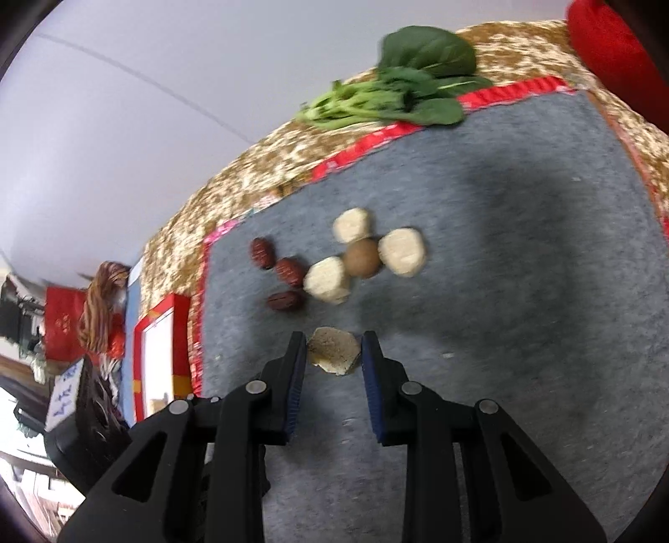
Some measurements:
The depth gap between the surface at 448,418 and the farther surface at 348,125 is 5.9 inches.
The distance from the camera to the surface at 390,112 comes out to 6.1 inches.
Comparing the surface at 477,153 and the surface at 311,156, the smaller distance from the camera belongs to the surface at 477,153.
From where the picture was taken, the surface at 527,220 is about 4.3 inches away.
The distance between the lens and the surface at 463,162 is 5.3 inches.
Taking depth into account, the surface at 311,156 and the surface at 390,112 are 3.6 inches apart.
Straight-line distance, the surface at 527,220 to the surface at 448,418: 4.4 inches.
